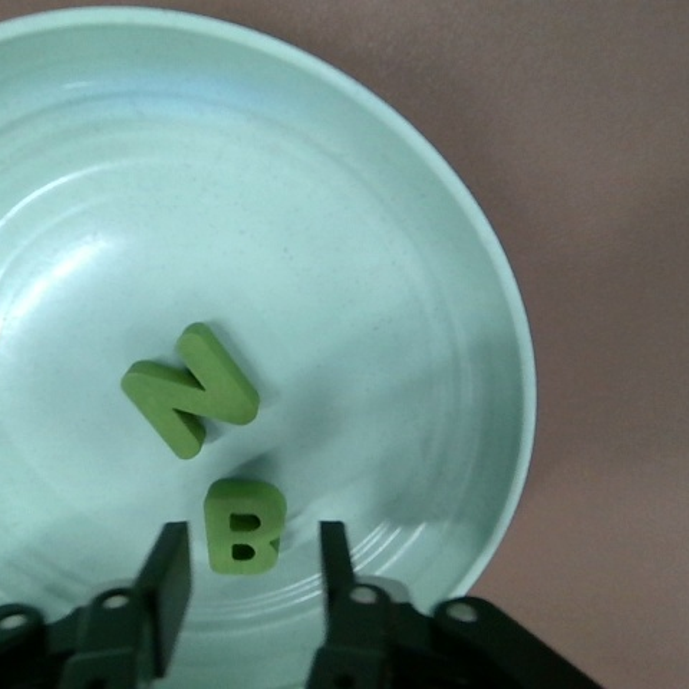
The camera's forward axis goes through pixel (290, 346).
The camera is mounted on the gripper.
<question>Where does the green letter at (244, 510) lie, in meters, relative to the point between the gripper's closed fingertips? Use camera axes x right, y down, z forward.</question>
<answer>(-0.003, -0.011, 0.002)</answer>
